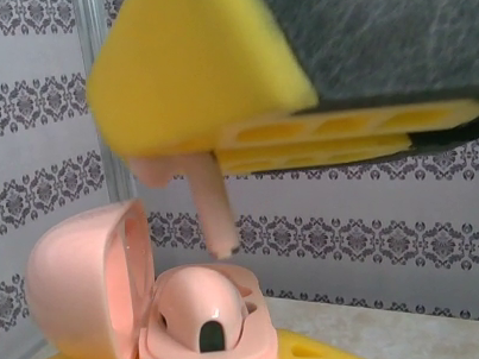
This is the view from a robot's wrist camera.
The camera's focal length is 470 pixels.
Does nudging the seated earbud seen at [200, 309] toward the left edge of the picture mean closing in on the lid sideways?

Yes

If you pull the lid toward the centre of the photo, on which side of it are you, right or left?

Right

